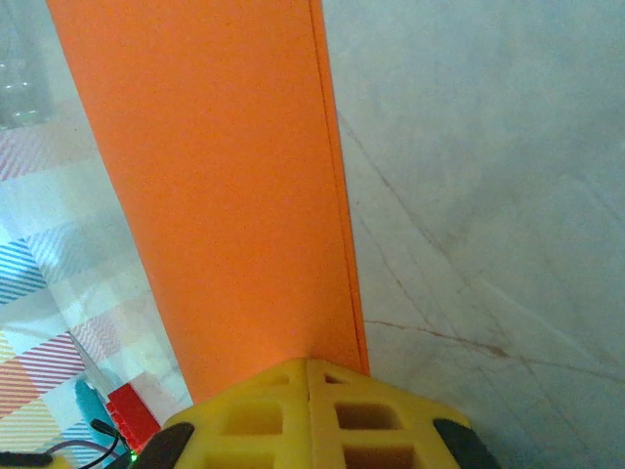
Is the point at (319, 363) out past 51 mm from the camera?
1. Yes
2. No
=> 1
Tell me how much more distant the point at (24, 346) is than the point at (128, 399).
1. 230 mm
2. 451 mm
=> 1
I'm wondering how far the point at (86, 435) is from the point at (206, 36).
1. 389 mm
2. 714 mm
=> 2
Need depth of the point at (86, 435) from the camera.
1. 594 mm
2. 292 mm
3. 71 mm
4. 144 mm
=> 1
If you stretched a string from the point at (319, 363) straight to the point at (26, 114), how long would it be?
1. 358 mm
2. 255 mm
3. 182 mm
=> 3
